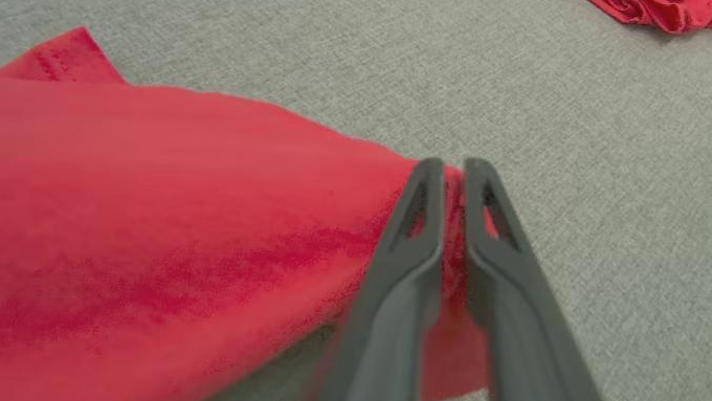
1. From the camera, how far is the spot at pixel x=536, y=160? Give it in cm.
20.3 cm.
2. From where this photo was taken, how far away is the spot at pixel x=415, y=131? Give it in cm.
19.9 cm.
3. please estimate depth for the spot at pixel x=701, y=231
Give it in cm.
20.3 cm.
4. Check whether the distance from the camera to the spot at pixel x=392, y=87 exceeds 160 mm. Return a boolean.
True
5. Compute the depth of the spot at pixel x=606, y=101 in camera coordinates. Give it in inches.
9.3 in.
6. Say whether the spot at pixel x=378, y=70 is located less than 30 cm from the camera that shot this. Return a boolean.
True
